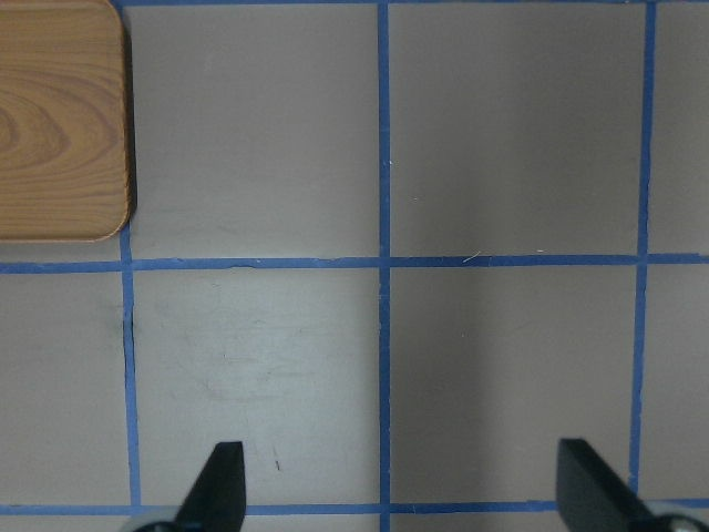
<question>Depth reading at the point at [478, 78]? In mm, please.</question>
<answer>It's about 467 mm away.</answer>
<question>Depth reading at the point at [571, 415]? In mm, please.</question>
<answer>It's about 490 mm away.</answer>
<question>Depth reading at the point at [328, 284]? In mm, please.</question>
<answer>It's about 481 mm away.</answer>
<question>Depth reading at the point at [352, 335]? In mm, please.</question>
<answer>It's about 485 mm away.</answer>
